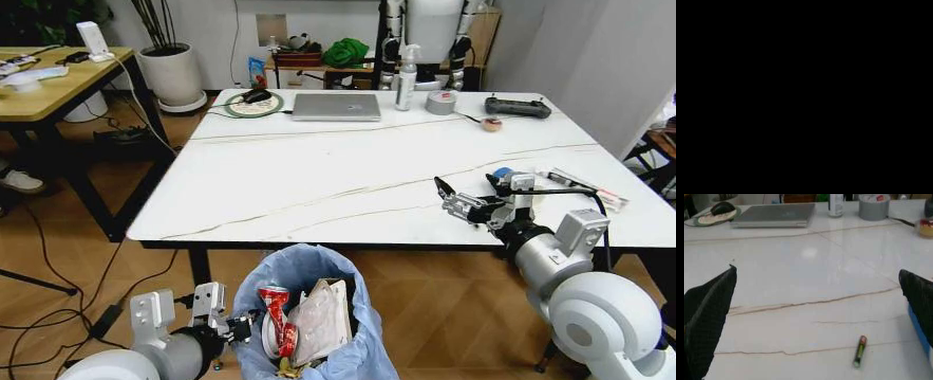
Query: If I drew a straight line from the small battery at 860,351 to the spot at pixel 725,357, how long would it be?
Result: roughly 21.0 centimetres
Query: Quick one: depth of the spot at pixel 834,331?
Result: roughly 32.5 centimetres
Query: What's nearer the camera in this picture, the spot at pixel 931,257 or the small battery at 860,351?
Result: the small battery at 860,351
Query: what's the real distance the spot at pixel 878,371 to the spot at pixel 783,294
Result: roughly 21.3 centimetres
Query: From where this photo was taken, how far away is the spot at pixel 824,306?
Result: roughly 37.1 centimetres
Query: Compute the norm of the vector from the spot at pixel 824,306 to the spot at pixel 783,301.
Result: roughly 8.5 centimetres
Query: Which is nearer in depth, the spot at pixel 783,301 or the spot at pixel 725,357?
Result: the spot at pixel 725,357
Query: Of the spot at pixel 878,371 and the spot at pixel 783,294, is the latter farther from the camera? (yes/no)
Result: yes
